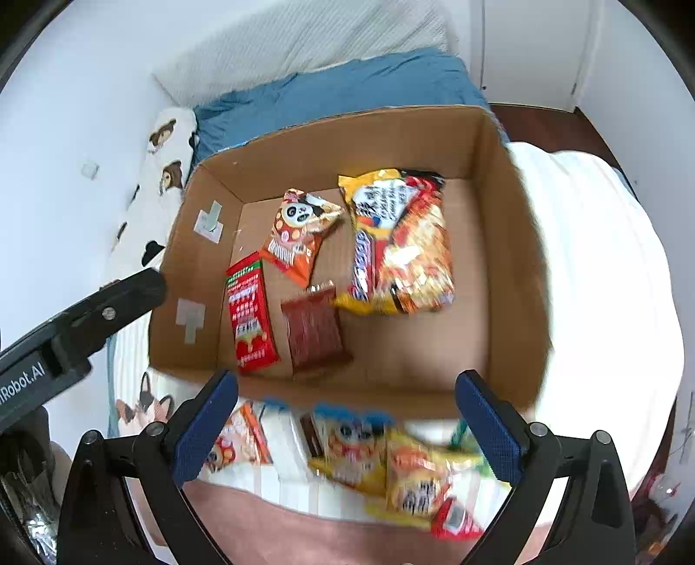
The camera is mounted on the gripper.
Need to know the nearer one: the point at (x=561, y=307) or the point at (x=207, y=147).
The point at (x=561, y=307)
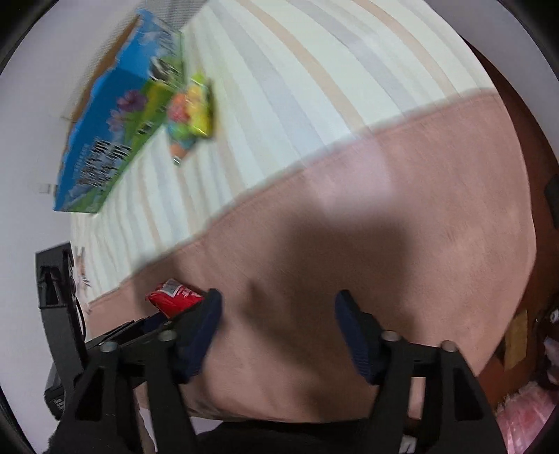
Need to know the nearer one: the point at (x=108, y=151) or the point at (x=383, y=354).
The point at (x=383, y=354)
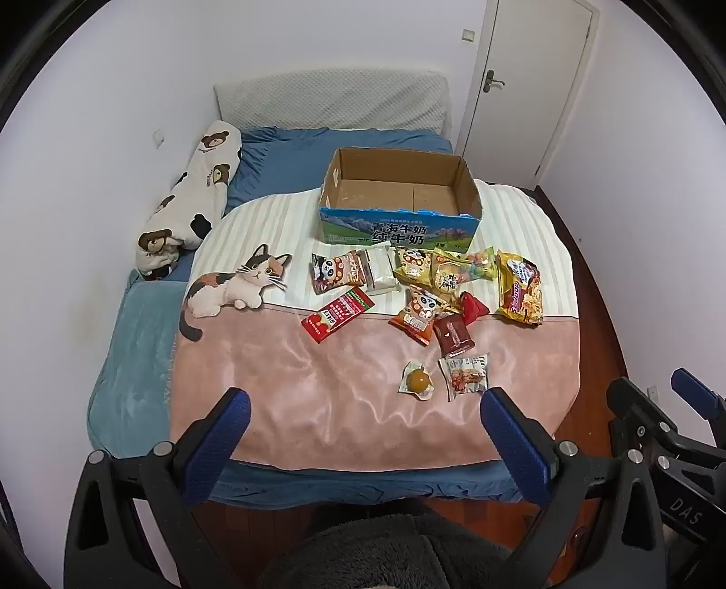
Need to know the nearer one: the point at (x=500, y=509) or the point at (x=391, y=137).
The point at (x=500, y=509)
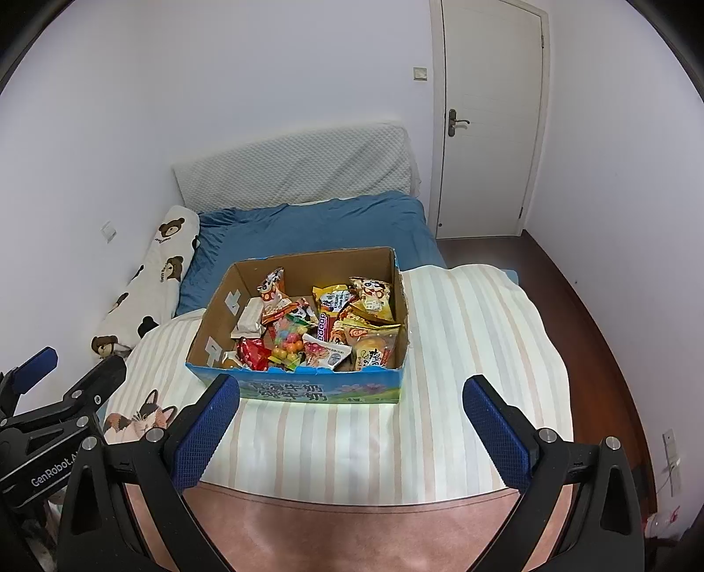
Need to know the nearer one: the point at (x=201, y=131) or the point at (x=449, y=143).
The point at (x=201, y=131)
